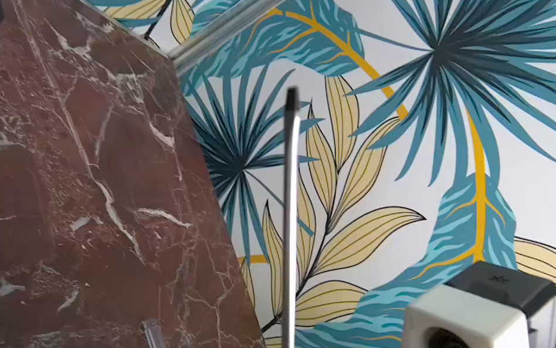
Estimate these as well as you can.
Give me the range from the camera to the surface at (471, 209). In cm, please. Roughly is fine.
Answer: approximately 68cm
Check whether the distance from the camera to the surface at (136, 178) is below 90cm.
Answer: yes
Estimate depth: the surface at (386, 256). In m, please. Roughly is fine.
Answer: approximately 0.71m
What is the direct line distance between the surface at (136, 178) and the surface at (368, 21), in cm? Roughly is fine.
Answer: approximately 50cm
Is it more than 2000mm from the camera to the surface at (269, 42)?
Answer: no
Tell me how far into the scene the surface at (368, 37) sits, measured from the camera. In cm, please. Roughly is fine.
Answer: approximately 77cm
